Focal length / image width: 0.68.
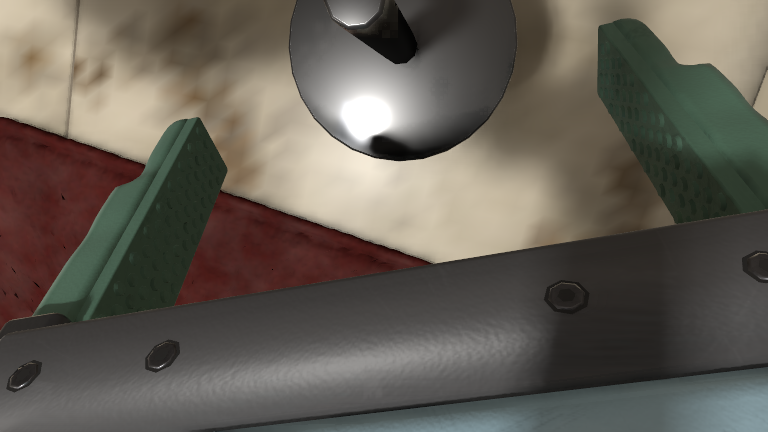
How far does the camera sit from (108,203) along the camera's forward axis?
12.6 centimetres

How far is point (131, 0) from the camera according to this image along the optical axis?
0.459 m

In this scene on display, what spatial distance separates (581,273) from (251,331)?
0.041 m

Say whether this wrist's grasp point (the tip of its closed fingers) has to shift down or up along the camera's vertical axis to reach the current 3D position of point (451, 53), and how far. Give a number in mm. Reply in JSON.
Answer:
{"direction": "up", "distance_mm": 30}

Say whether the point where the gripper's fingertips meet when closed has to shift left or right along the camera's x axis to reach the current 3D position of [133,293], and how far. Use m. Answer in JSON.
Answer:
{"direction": "left", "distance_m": 0.055}

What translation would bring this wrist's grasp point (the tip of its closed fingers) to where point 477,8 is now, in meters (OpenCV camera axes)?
(0.032, -0.045, 0.045)

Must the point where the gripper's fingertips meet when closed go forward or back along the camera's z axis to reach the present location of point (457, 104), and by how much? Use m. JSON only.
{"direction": "forward", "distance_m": 0.053}

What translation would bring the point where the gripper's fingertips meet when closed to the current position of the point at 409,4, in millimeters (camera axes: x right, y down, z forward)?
(7, -48, 48)

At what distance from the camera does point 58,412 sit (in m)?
0.065

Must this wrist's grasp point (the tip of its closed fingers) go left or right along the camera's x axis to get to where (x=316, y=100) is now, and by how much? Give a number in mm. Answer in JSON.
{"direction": "left", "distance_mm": 30}

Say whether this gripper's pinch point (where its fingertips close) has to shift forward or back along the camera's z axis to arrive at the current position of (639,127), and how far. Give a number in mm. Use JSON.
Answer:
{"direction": "back", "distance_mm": 35}

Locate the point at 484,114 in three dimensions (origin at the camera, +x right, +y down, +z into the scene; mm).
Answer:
(38, -39, 202)

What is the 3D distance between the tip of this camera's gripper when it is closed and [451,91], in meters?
0.059

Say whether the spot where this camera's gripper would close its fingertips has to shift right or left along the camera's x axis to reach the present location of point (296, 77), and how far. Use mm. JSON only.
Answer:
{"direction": "left", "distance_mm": 37}

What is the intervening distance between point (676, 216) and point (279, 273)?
1.349 feet

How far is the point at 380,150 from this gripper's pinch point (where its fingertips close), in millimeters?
61

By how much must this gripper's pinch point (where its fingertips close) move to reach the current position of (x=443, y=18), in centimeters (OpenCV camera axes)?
(1.9, -4.2, 4.7)

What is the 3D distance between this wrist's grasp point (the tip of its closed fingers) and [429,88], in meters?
0.058

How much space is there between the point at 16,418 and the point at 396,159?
0.525 feet

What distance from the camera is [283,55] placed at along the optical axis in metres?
0.452
